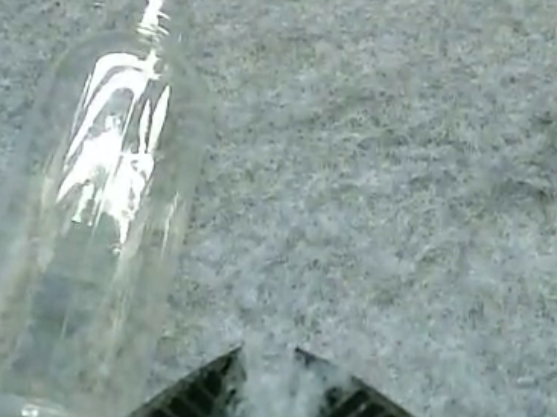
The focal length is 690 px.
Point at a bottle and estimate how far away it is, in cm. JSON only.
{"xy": [52, 349], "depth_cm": 16.7}
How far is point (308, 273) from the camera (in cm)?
17.9
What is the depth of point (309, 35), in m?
0.209
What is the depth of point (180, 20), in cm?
20.9
